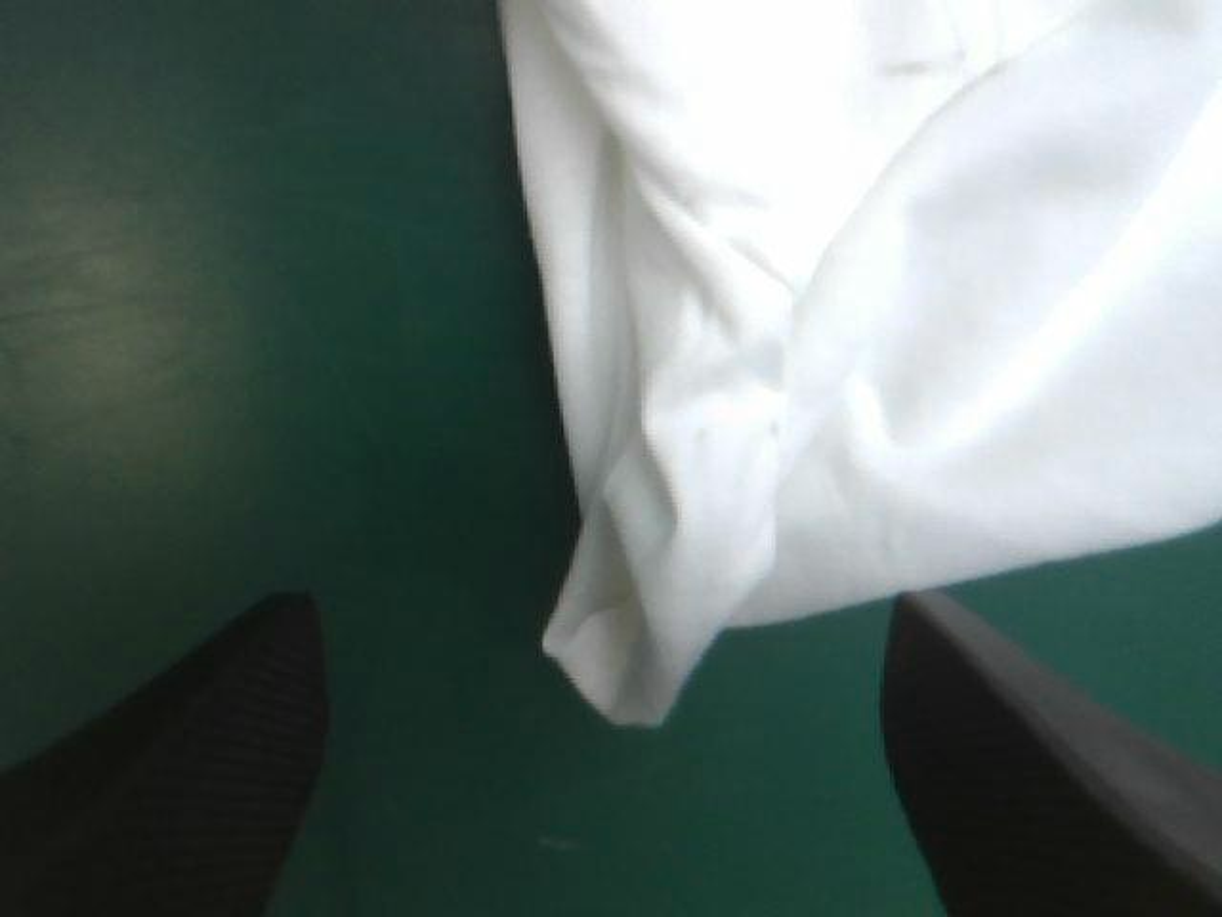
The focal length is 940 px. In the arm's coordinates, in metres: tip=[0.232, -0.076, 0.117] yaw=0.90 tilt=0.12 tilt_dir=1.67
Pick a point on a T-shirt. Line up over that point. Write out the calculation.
T-shirt: at (631, 660)
Going straight down, the gripper lands at: (599, 579)
Offset right in the image ~ 0.004 m
Offset up in the image ~ -0.010 m
Image right, in the arm's axes = (cos(yaw), sin(yaw)) = (cos(0.90), sin(0.90)) = (0.622, 0.783)
Image up, in the arm's axes = (-sin(yaw), cos(yaw)) = (-0.783, 0.622)
Move = offset right * image right + offset up * image up = 0.004 * (0.622, 0.783) + (-0.010) * (-0.783, 0.622) = (0.010, -0.003) m
Goal = tip + move = (0.232, -0.076) + (0.010, -0.003) = (0.242, -0.079) m
Distance to move = sqrt(0.010**2 + (-0.003)**2) = 0.010 m
Lined up to begin with (within 0.02 m)? 0.010 < 0.02, so yes
